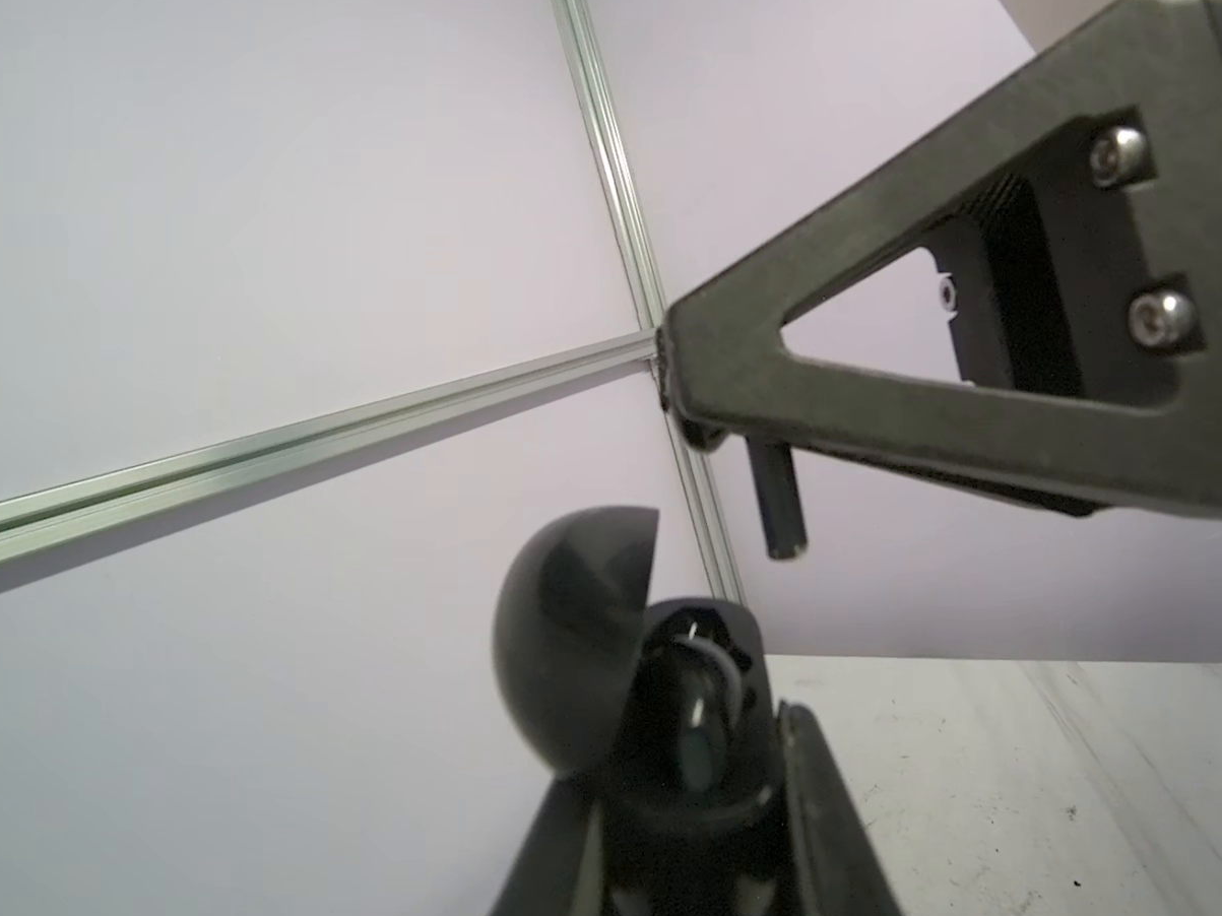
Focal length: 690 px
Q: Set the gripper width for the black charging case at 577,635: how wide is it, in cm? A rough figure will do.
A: The real width of the black charging case at 577,635 is roughly 2 cm.
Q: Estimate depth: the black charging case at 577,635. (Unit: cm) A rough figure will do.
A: From the viewpoint of this photo, the black charging case at 577,635 is 8 cm away.
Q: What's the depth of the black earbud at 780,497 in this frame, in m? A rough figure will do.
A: Seen from the camera, the black earbud at 780,497 lies at a depth of 0.10 m.
